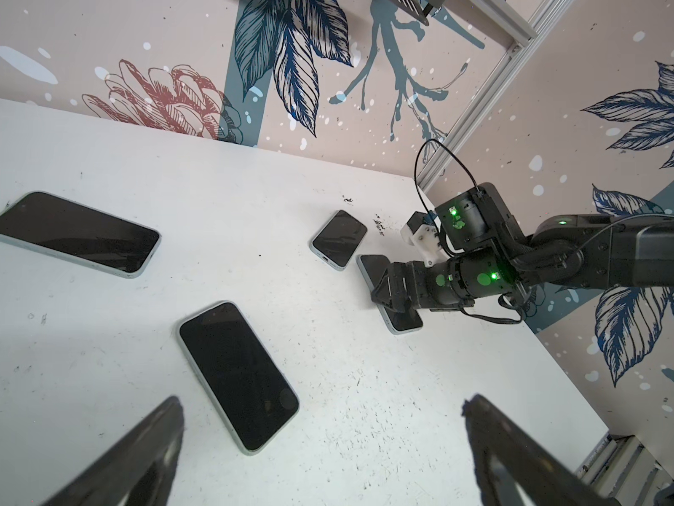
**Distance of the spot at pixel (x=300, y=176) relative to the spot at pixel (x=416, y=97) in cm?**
36.8 centimeters.

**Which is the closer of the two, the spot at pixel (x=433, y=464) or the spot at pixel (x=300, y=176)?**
The spot at pixel (x=433, y=464).

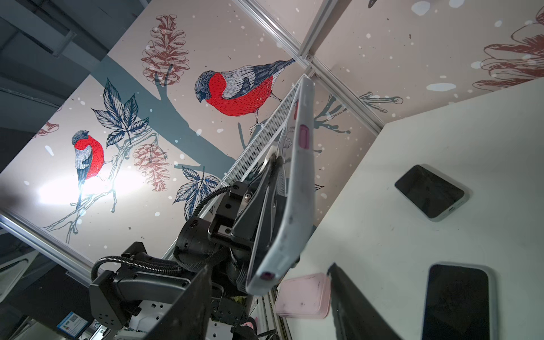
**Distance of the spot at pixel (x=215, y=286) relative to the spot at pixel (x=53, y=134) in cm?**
78.6 centimeters.

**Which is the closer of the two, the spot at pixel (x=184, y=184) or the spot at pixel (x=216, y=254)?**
The spot at pixel (x=216, y=254).

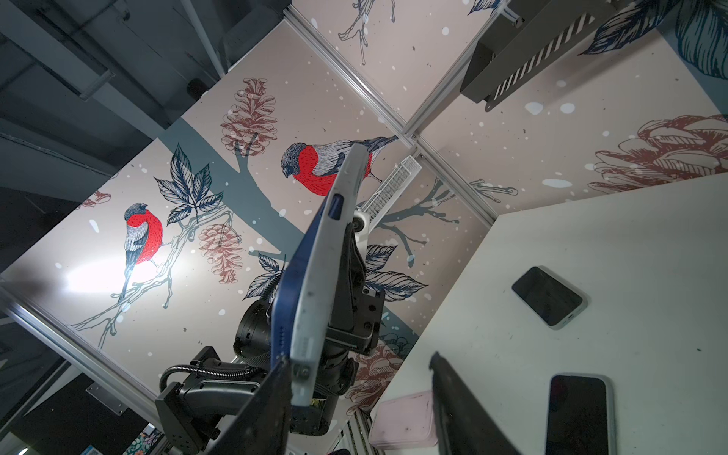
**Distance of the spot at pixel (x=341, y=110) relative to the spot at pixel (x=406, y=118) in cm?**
21.6 centimeters.

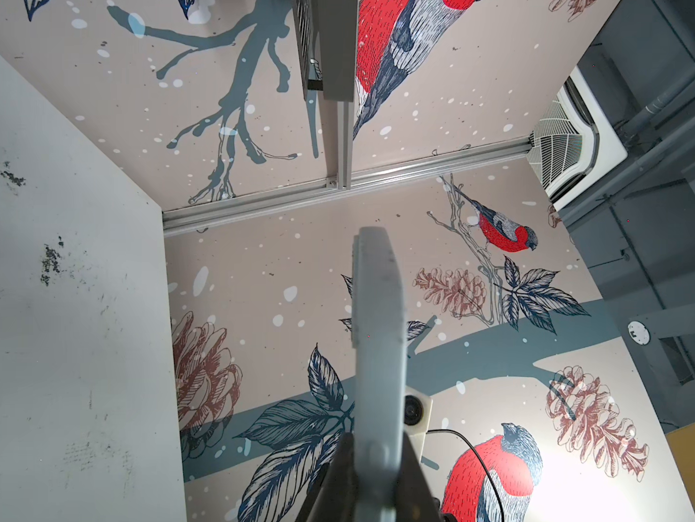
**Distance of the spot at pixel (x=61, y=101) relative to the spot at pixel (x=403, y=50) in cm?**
52.1 centimeters.

